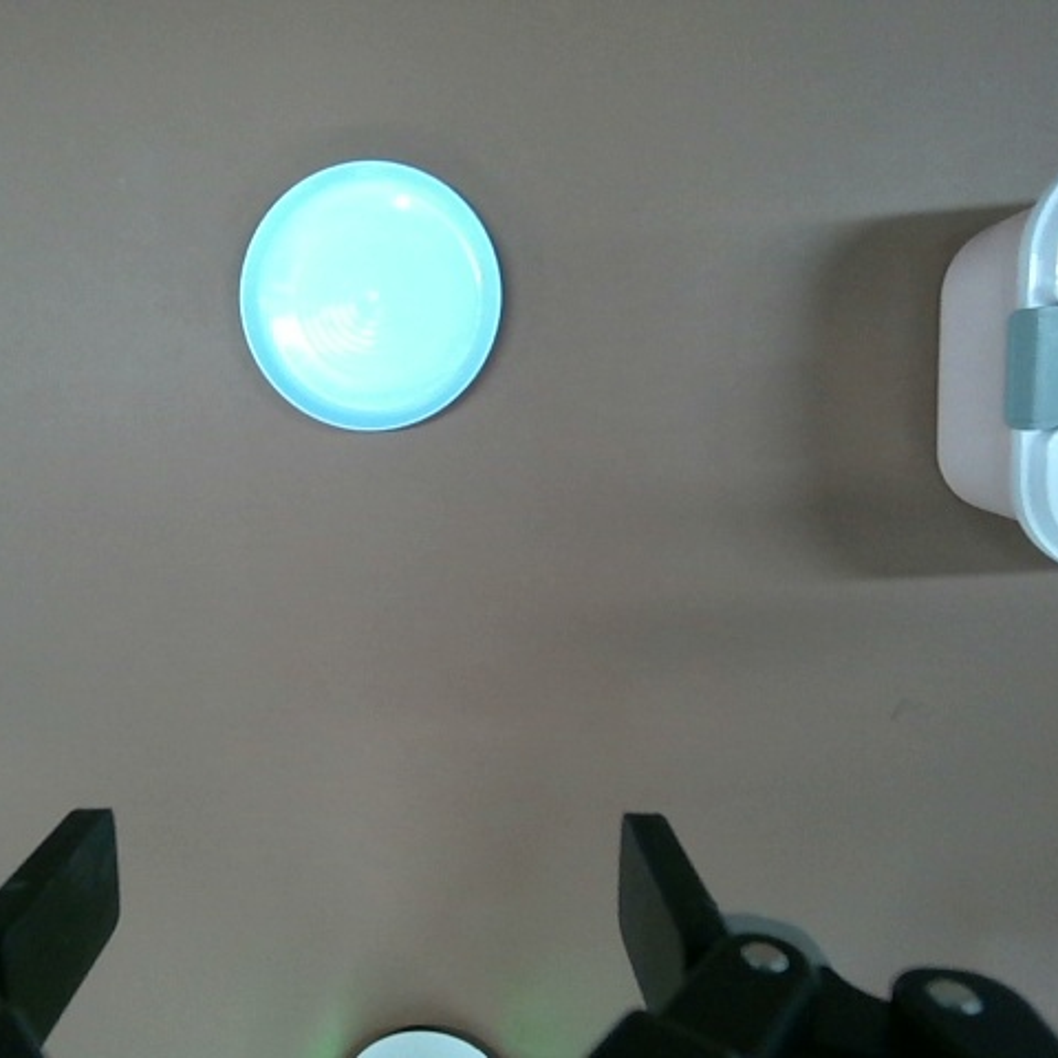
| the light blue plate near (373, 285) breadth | 0.18 meters |
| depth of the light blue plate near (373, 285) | 0.61 meters |
